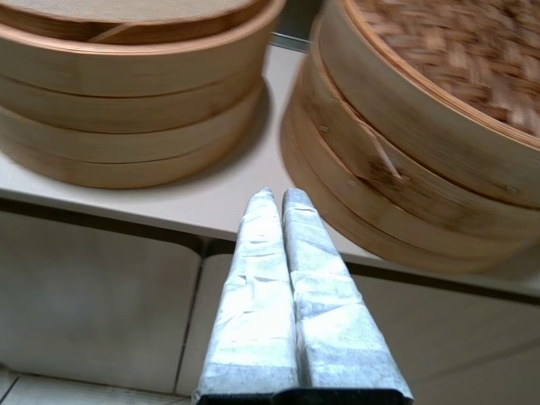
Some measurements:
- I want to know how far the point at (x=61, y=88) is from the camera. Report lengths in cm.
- 22.1 centimetres
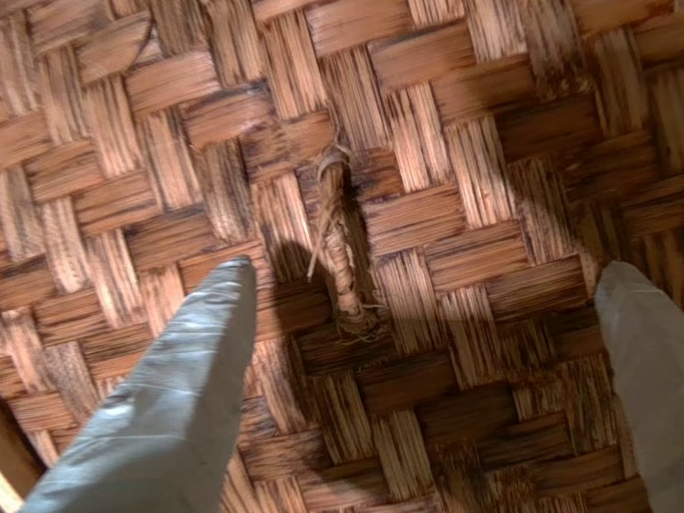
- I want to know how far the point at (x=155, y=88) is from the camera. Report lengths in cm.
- 16.1 centimetres
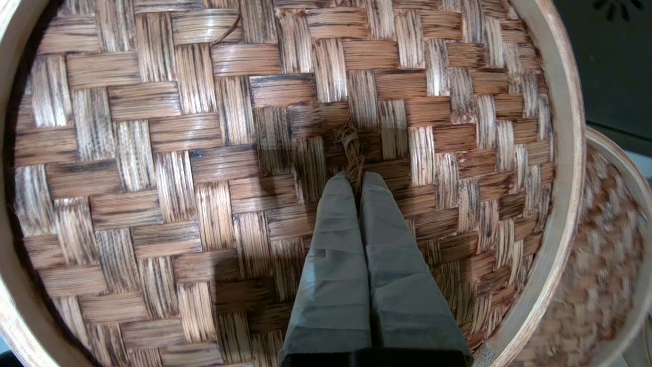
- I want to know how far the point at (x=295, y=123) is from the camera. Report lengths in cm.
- 14.8 centimetres
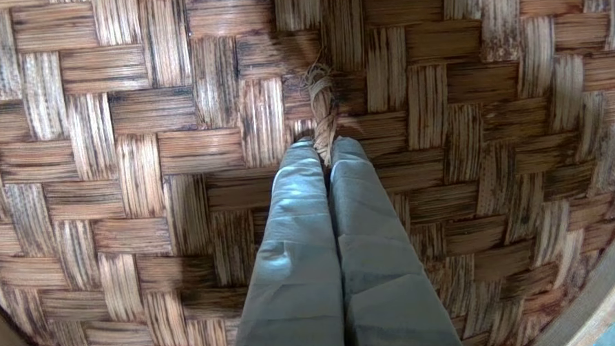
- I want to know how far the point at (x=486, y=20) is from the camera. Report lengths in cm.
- 14.4 centimetres
